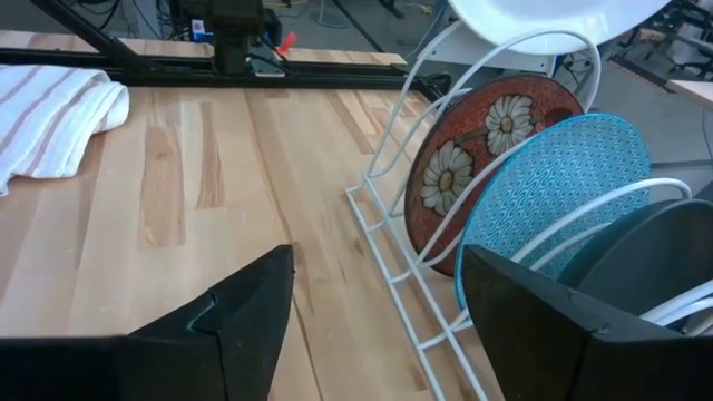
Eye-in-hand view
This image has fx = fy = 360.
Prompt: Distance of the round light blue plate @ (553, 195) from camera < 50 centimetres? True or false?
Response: True

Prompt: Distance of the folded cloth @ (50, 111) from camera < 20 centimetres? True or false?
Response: False

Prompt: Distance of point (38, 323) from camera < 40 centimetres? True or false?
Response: True

